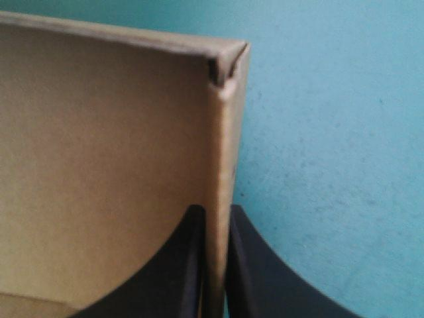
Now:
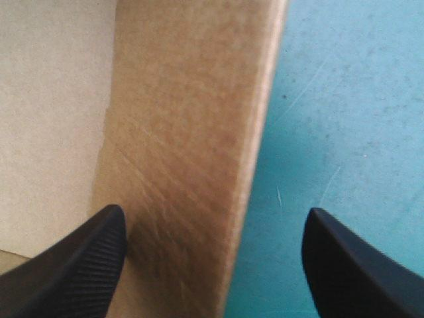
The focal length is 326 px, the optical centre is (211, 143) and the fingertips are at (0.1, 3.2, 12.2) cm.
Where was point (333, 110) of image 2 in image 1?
[279, 207]
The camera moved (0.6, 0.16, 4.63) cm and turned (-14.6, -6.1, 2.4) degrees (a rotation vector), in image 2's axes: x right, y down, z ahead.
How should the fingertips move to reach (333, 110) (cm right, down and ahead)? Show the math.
Same point in image 1: (279, 207)
Lens distortion: small
Without the rotation = (279, 207) rotated by (14.6, 6.1, -2.4) degrees = (316, 120)
Disparity in x = 316 − 333 = -17 px
Pixels from centre = 316 − 211 = 105 px
Depth = (focal length × move right − pixels from centre × move ahead) / disparity = (326 × 0.6 − 105 × 4.63) / (-17) = (195.6 − 486.15) / (-17) = -290.55 / (-17) = 17.1 cm
Right of the camera = (x − centre x) × depth / focal length = (333 − 211) × 17.1 / 326 = 6.4 cm
Down from the camera = (y − centre y) × depth / focal length = (110 − 143) × 17.1 / 326 = -1.7 cm
Offset = (right, down, depth) − fingertips = (6.4, -1.7, 17.1) − (0.1, 3.2, 12.2) = (6.3, -4.9, 4.9) cm
Between the fingers? no
